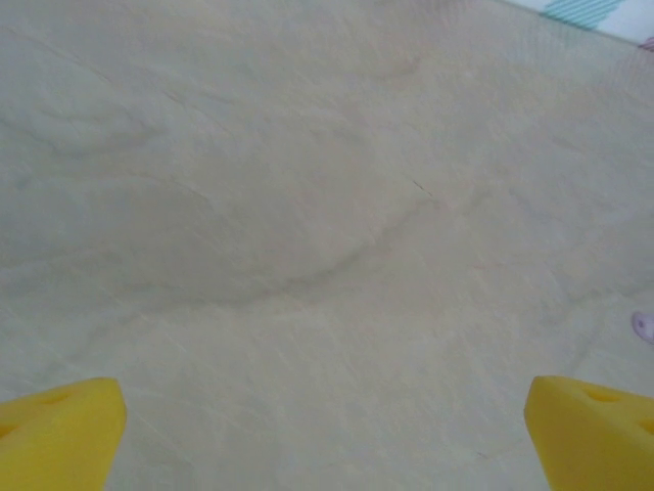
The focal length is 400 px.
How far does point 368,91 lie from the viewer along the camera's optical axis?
333 millimetres

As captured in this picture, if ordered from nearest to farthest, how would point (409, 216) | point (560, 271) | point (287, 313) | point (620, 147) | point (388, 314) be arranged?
point (287, 313) → point (388, 314) → point (409, 216) → point (560, 271) → point (620, 147)

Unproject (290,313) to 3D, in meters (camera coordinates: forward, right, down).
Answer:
(0.244, -0.018, 0.040)

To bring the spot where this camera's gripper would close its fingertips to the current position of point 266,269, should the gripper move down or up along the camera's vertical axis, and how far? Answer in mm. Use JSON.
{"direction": "up", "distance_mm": 21}

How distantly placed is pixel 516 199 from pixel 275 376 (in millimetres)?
254

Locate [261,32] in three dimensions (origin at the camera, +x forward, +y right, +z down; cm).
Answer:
(31.7, -4.8, -17.1)

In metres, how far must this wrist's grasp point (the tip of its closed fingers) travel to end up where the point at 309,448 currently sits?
0.148

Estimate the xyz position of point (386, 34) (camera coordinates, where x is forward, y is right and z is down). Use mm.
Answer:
(367, 60, -196)

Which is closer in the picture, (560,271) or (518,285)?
(518,285)

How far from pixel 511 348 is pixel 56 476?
0.286m

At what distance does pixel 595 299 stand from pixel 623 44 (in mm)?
387

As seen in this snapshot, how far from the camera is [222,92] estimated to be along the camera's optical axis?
0.935 feet

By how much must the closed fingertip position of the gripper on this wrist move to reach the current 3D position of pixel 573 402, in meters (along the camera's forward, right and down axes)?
(-0.015, 0.048, -0.005)

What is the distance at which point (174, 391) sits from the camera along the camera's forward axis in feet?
0.685

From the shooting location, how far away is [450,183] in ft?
1.066

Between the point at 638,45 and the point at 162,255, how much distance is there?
647mm

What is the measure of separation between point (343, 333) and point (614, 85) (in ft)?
1.530

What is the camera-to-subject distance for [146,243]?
23.1 centimetres

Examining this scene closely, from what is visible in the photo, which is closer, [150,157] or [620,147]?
[150,157]

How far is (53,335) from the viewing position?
0.657 feet

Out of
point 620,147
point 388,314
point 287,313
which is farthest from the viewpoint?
point 620,147

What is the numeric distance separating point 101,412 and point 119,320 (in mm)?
140

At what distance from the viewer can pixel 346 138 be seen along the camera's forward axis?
30.7 centimetres

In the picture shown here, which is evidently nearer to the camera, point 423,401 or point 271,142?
point 423,401

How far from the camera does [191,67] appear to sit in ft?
0.933

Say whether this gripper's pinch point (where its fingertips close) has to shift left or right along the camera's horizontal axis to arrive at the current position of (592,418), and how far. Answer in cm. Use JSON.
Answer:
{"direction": "right", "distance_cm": 4.9}

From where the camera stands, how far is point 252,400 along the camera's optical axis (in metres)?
0.220
